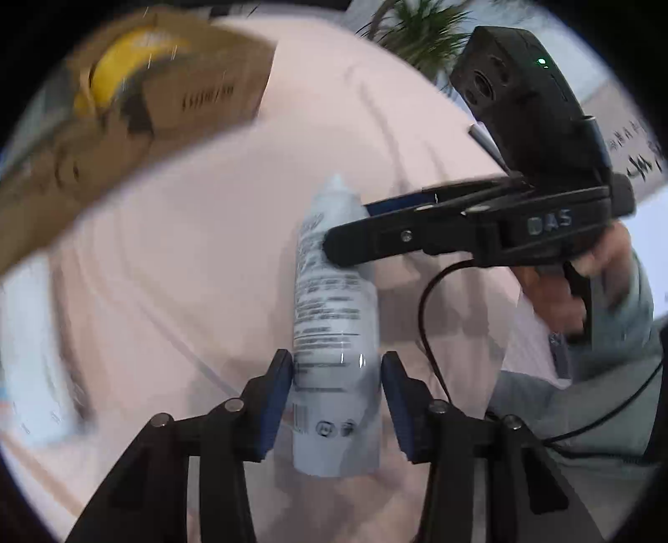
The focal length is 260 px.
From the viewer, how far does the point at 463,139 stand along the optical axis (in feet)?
1.06

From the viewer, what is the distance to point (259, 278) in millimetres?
147

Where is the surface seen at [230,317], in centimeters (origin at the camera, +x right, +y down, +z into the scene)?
(-5.8, 1.9, 13.5)

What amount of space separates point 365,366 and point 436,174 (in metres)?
0.23

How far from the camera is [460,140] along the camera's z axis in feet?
1.03

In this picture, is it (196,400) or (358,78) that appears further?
(358,78)

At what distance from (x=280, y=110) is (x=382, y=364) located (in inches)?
9.07

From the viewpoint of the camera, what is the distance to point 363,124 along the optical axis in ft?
0.77

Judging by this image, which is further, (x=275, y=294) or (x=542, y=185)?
(x=275, y=294)

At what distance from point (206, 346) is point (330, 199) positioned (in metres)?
0.11

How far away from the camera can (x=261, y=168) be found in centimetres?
17.0

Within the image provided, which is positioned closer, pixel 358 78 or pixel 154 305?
pixel 154 305

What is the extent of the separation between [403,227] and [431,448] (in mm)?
81

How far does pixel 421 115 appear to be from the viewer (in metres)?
0.29

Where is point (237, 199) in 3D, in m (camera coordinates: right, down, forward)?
(-0.065, -0.057, 0.156)

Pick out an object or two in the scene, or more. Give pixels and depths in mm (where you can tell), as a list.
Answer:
- box (188, 96): 113 mm
- black cable (421, 317)

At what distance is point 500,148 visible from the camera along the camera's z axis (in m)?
0.10

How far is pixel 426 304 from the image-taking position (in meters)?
0.19
